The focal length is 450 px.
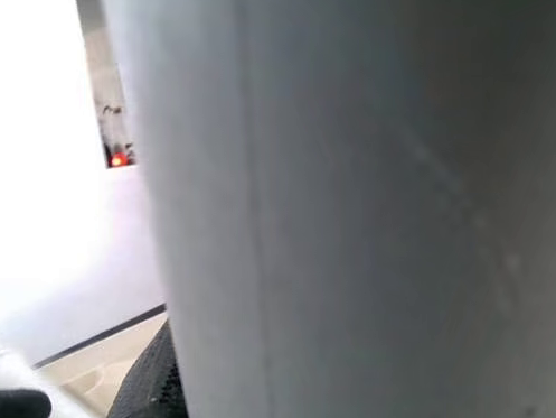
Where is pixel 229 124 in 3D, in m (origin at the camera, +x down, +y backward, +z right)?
(-0.009, -0.051, -0.005)

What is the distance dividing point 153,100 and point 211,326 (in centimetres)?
3.0

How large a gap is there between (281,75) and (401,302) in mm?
29

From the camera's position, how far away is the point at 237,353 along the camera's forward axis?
0.061 m

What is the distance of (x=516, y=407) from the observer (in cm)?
6.0

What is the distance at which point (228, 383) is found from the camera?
63 millimetres

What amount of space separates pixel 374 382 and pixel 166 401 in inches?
1.25

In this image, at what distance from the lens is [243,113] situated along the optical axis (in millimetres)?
50

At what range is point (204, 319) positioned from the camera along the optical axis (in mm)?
62

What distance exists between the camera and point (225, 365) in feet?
0.205

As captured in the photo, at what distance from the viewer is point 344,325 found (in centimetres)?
5.5

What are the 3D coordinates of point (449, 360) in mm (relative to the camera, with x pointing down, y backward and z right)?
(19, -56, 22)

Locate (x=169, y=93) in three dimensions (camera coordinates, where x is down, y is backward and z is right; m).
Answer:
(-0.013, -0.053, -0.013)

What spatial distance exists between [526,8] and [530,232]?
0.024 metres

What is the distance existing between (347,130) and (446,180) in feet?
0.039

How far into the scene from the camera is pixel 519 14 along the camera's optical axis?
0.045 meters

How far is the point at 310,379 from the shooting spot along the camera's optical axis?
59 mm

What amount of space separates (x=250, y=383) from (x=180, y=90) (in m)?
0.040
